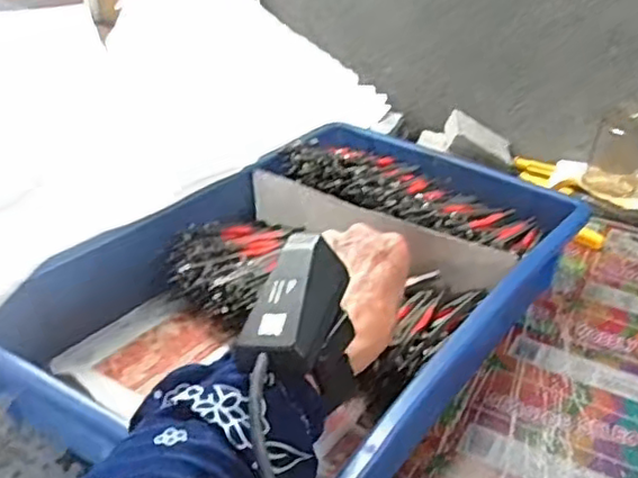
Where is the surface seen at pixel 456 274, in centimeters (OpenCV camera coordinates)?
(11.5, 3.0, 54.5)

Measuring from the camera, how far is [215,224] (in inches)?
23.12

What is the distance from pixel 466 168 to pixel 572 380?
24.0 cm

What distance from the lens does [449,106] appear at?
84.8 centimetres

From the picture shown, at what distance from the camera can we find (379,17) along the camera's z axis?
84.3 centimetres

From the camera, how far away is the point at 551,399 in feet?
1.562

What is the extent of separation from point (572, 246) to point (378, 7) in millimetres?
379

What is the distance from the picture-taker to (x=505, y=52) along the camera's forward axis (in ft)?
2.572

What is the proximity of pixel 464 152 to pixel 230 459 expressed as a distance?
1.853 feet

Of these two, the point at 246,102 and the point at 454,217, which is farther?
the point at 246,102

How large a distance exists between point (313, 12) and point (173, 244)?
442mm

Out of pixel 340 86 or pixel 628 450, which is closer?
pixel 628 450

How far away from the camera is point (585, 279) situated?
2.021ft

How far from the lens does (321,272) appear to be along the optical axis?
12.24 inches

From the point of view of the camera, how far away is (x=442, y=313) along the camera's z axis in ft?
1.644

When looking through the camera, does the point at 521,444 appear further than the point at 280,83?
No

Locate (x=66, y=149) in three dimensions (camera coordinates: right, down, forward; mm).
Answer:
(-223, -78, 655)

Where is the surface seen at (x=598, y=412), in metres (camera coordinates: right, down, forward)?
(0.208, 0.128, 0.465)

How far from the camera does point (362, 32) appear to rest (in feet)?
2.828

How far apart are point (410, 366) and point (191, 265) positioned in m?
0.198

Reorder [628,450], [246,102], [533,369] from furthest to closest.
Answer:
[246,102] > [533,369] > [628,450]

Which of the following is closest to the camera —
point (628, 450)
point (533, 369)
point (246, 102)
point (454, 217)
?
point (628, 450)

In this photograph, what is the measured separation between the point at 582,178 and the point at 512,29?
185 millimetres
